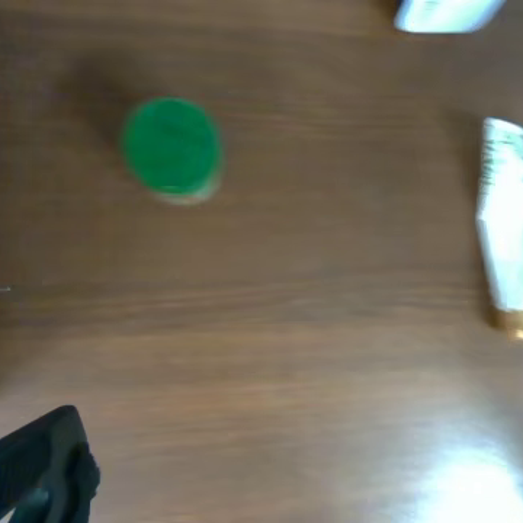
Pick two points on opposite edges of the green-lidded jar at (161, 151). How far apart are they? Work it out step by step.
Physical span ≈ 6.6 cm
Edge pixels: (124, 151), (220, 151)
Span in the image = 220 - 124 = 96 px
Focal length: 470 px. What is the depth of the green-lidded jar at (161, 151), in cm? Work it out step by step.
Depth = focal length * physical span / span in the image = 470 * 6.6 / 96 = 32.3 cm
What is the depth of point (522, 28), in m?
0.494
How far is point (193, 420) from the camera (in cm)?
41.2
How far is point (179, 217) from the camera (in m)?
0.417
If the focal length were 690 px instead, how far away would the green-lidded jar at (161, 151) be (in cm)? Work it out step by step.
Depth = focal length * physical span / span in the image = 690 * 6.6 / 96 = 47.4 cm
